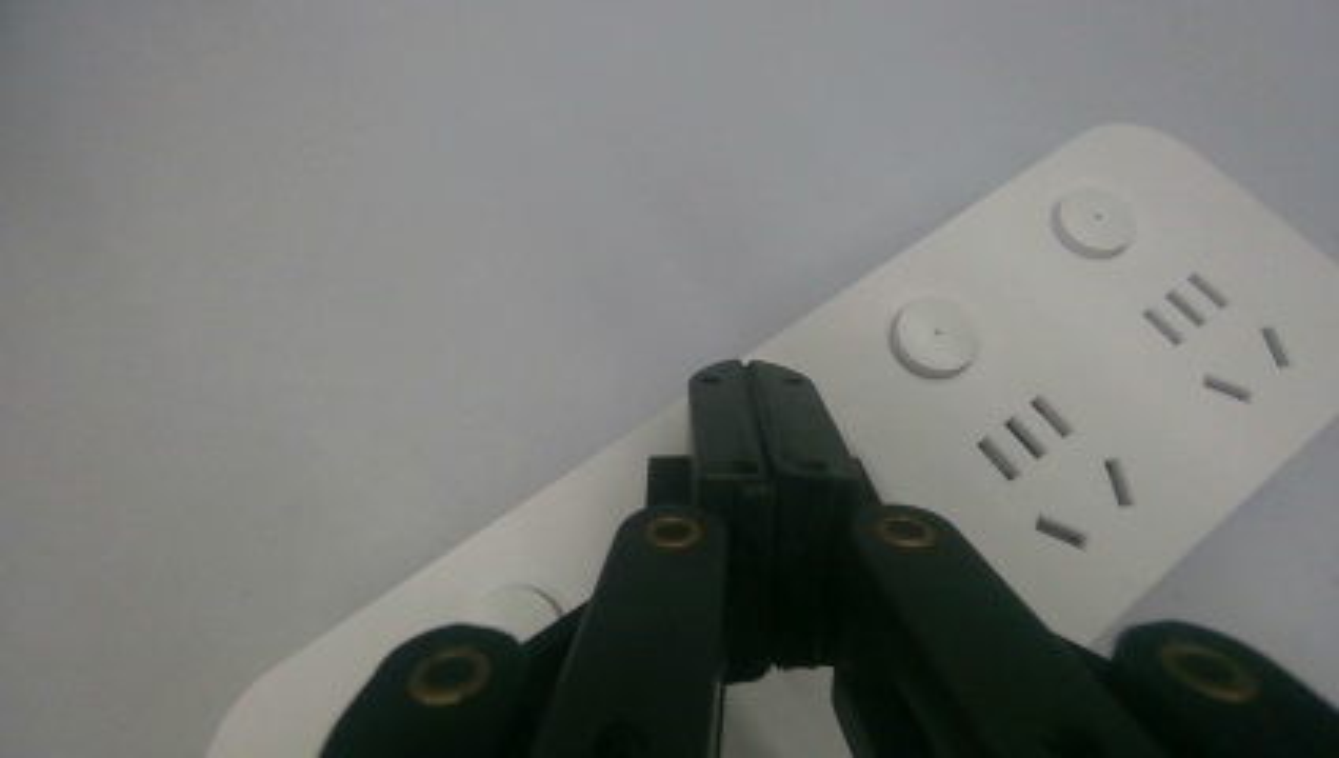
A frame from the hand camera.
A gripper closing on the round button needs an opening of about 0.014 m.
